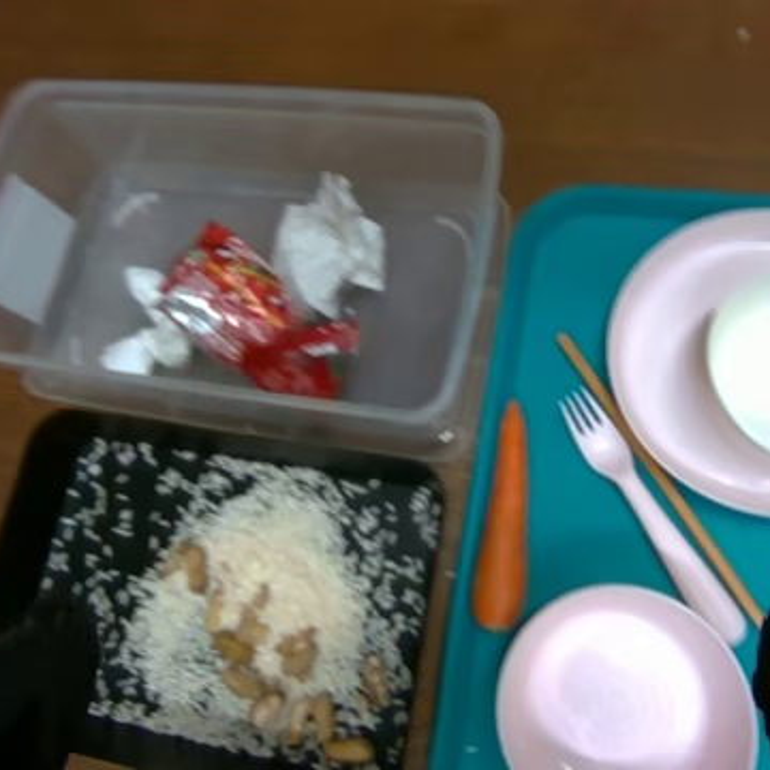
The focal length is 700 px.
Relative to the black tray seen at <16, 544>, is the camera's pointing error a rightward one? yes
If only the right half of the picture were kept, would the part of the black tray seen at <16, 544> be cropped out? yes
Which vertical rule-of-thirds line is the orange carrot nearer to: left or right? right
